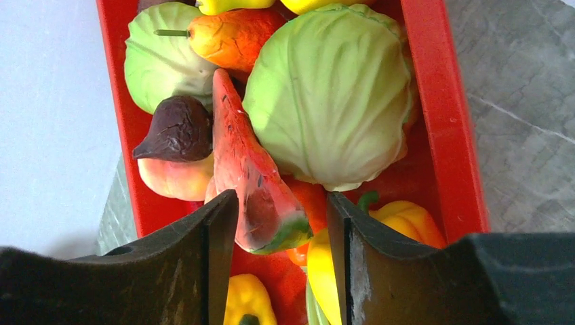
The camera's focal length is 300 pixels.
Compute the depth of point (x=282, y=123) in camera coordinates.
=> About 13.9 centimetres.
Let me know the depth of point (x=405, y=41).
=> About 13.4 centimetres.
How much distance separates the camera from point (x=365, y=266)?
=> About 6.5 centimetres.
Quick check: how far is point (x=422, y=117) from point (x=282, y=123)?
=> About 7.9 centimetres.
between point (x=142, y=74) and point (x=71, y=149) which is further from camera
=> Point (x=71, y=149).
In this picture, how far from the camera is point (x=504, y=200)?
=> About 16.0 centimetres.
What is the direct line distance between point (x=405, y=41) and point (x=71, y=149)?
=> About 47.6 centimetres.
